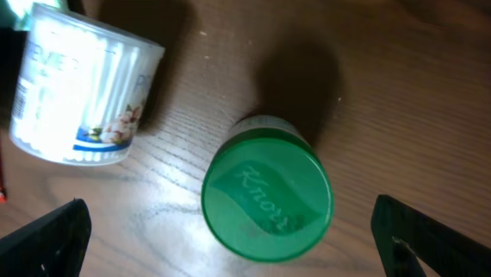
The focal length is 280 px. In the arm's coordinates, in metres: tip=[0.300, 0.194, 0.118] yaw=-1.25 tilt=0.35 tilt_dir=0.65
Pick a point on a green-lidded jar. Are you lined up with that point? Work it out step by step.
Green-lidded jar: at (267, 196)
Spot straight below the gripper: (236, 183)
Gap right in the image ≈ 0.015 m
Gap up in the image ≈ -0.005 m
Image right, in the arm's axes = (cos(yaw), sin(yaw)) = (cos(-1.25), sin(-1.25)) = (0.315, -0.949)
Image up, in the arm's axes = (-sin(yaw), cos(yaw)) = (0.949, 0.315)
Move = gap right × image right + gap up × image up = 0.015 × (0.315, -0.949) + (-0.005) × (0.949, 0.315) = (0.000, -0.016) m
Target = tip + move = (0.300, 0.194) + (0.000, -0.016) = (0.300, 0.178) m
Length of the move = √(0.000² + (-0.016)²) = 0.016 m
Lined up (within 0.02 m)? 0.016 < 0.02, so yes
